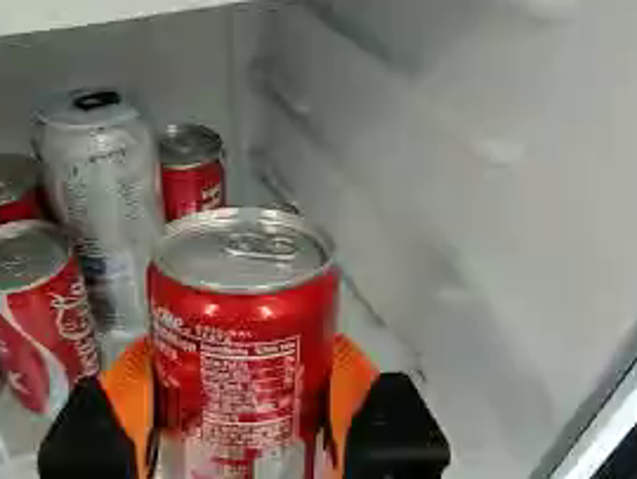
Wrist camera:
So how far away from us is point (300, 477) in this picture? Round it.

In camera coordinates, point (300, 477) has a depth of 0.17 meters.

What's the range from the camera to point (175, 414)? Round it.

In camera coordinates, point (175, 414) has a depth of 0.16 meters.

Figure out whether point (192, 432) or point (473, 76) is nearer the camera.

Comparing how far point (473, 76) and point (192, 432) are from the camera, the nearer is point (192, 432).

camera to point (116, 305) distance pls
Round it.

Point (116, 305) appears at a camera distance of 0.33 meters.

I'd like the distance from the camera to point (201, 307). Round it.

Point (201, 307) sits 0.14 meters from the camera.

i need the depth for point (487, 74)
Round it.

From where the picture was taken, point (487, 74) is about 0.26 meters away.

